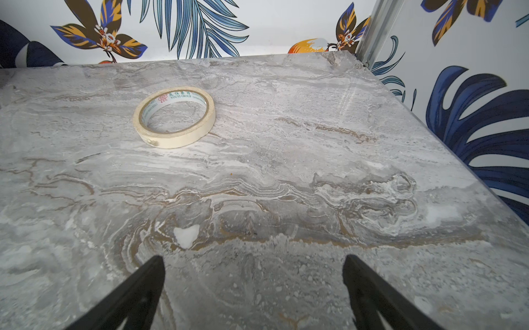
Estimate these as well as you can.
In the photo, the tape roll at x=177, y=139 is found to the left of the gripper.
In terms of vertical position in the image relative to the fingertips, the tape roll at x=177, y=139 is further up.
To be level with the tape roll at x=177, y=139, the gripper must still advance 13.0 centimeters.
